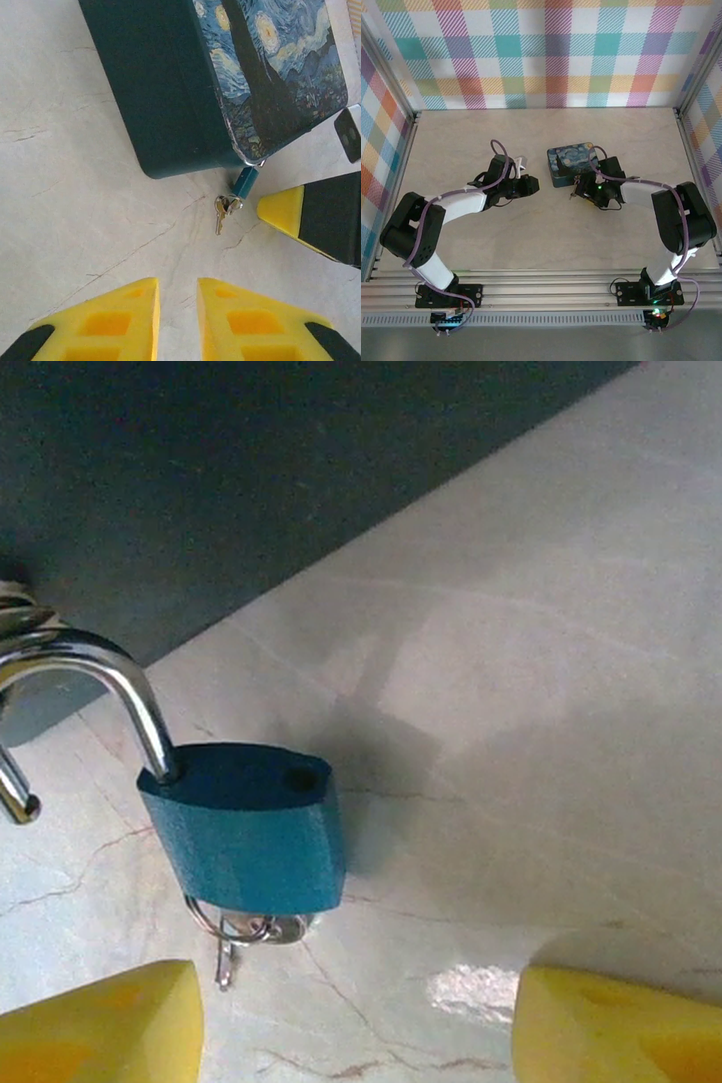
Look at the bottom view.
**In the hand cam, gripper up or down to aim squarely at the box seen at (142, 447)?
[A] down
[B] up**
B

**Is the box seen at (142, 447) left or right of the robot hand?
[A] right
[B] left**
B

